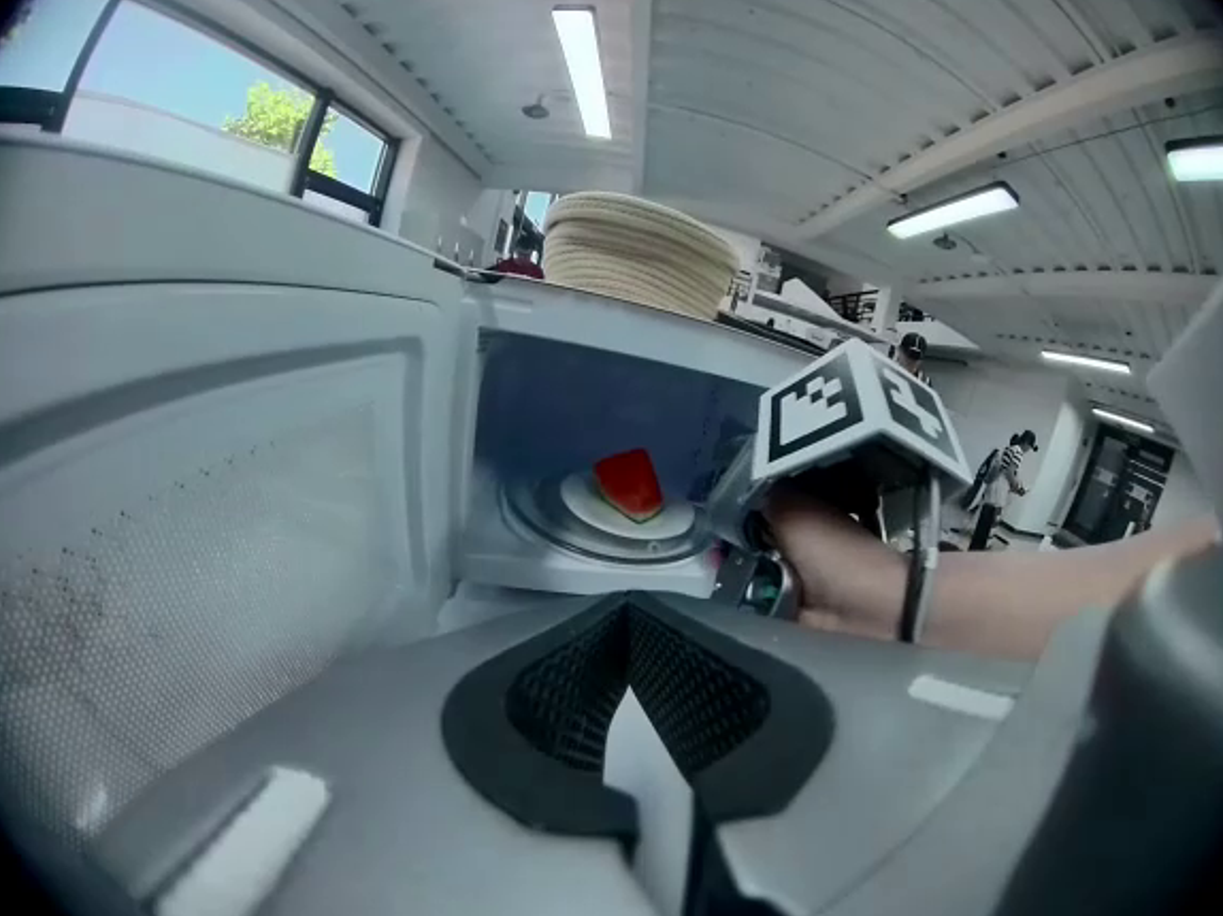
<question>What width must the gripper clear to close on the red wedge seen at <629, 480>?
[A] 0.03 meters [B] 0.06 meters [C] 0.04 meters [D] 0.02 meters</question>
<answer>B</answer>
<question>For the log: distance between the round white plate seen at <665, 525> and the red wedge seen at <629, 480>?
[A] 0.12 meters [B] 0.06 meters</question>
<answer>B</answer>
<question>Quick one: depth of the round white plate seen at <665, 525>?
[A] 0.34 meters [B] 0.18 meters</question>
<answer>A</answer>
